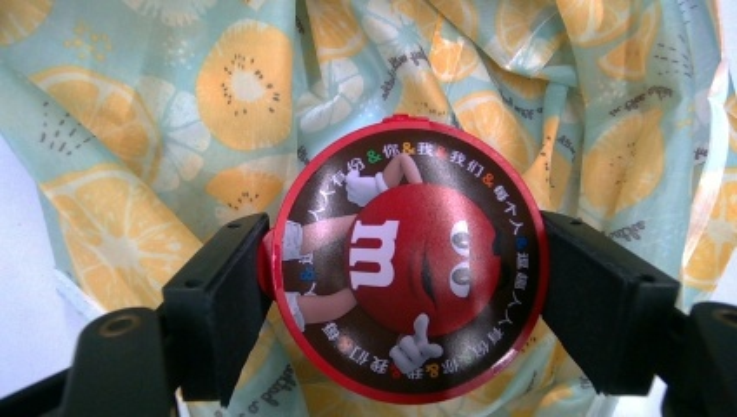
Q: Camera-to-bag at (x=244, y=87) range?
A: ~14.0 cm
Q: How far is point (x=659, y=242) away from the tin at (x=404, y=270)?
A: ~10.5 cm
Q: What distance separates the tin at (x=404, y=270) from the camera?
A: ~8.1 cm
Q: Estimate how far point (x=89, y=225) lies from the bag at (x=244, y=87) in the physical scene.
A: ~6.9 cm
Q: Looking at this photo, what's the depth of point (x=355, y=105)?
A: ~16.8 cm
